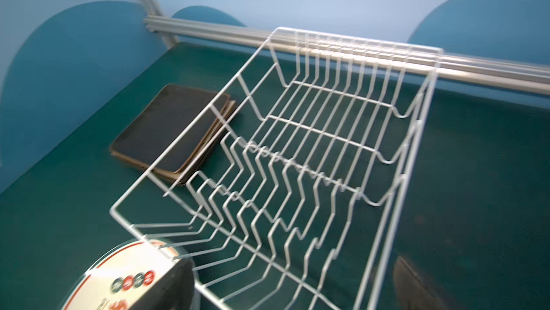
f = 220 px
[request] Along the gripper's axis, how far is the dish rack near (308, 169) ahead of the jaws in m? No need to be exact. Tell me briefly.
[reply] About 0.27 meters.
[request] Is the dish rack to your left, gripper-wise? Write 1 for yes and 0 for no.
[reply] 0
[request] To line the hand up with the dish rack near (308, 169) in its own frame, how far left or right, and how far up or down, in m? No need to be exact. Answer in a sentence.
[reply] The gripper should go 0.03 meters to the right and 0.12 meters down.
